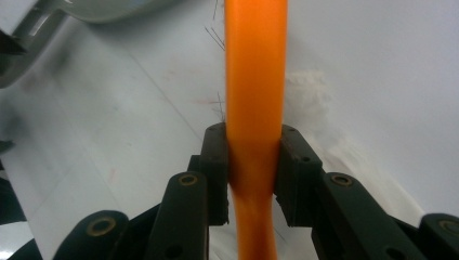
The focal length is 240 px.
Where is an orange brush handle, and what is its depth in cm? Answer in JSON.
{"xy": [256, 17], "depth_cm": 8.0}
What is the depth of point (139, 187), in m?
0.183
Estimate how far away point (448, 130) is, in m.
0.113
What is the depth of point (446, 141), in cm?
11.3
